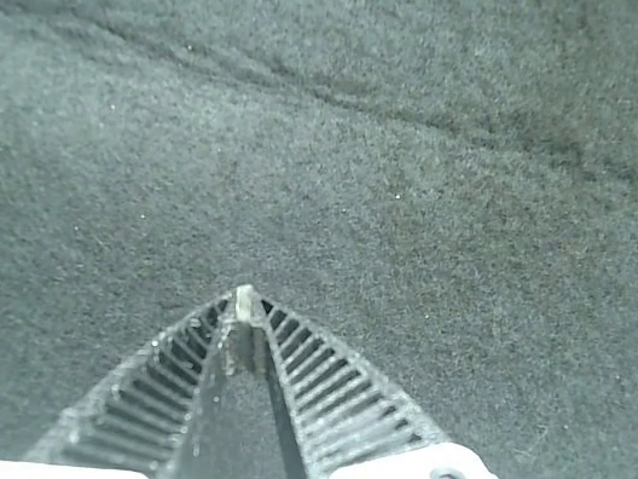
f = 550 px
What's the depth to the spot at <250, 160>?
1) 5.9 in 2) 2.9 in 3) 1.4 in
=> 1
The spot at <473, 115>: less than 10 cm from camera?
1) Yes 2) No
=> 2
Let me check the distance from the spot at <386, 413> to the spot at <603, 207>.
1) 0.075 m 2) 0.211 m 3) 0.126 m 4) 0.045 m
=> 3
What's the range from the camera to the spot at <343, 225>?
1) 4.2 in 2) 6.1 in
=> 2
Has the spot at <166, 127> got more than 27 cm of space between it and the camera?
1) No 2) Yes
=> 1
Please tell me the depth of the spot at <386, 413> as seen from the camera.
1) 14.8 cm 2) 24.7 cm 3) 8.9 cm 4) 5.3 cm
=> 3
